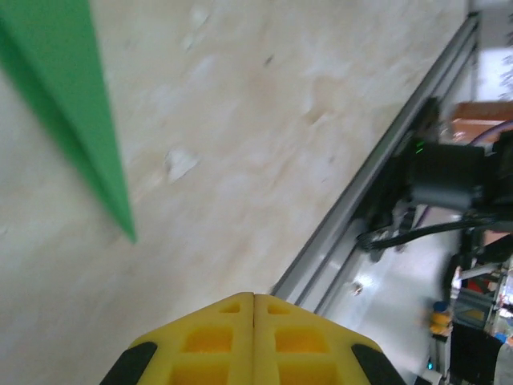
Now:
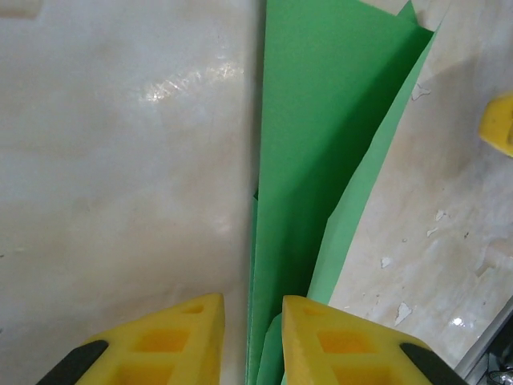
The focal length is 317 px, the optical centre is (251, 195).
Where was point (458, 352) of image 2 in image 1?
[309, 217]
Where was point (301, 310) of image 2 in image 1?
on the gripper
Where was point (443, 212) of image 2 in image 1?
[207, 14]
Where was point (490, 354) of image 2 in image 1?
[358, 218]
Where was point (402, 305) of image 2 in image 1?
[175, 151]
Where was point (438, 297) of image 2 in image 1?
[246, 145]
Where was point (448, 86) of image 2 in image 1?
out of view
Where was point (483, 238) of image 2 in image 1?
[303, 71]
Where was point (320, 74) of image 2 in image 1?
out of view
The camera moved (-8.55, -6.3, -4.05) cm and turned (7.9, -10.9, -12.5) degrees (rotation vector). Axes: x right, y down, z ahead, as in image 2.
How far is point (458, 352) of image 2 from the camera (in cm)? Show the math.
In image 1: (309, 217)
Lens distortion: small
With the camera's turn undone = (309, 217) rotated by (-7.9, 10.9, 12.5) degrees = (364, 284)
Disparity in x = 364 - 458 = -94 px
Pixels from centre = 364 - 251 = 113 px
Depth = (focal length × move right - pixels from centre × move ahead) / disparity = (317 × (-8.55) - 113 × (-4.05)) / (-94) = (-2710.35 - (-457.65)) / (-94) = -2252.7 / (-94) = 24.0 cm
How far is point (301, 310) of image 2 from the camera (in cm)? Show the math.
In image 1: it moves with the camera, so can't triangulate
Estimated depth ≈ 8.0 cm
